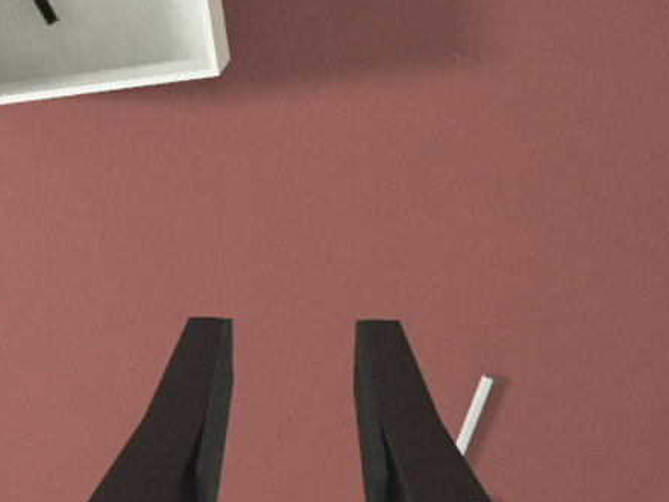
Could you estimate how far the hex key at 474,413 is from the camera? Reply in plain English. The hex key at 474,413 has a depth from the camera of 449 mm.
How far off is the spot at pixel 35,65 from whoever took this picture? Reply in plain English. Relative to the camera, the spot at pixel 35,65 sits at a depth of 398 mm.
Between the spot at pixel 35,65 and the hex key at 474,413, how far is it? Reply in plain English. The actual distance between the hex key at 474,413 and the spot at pixel 35,65 is close to 248 mm.
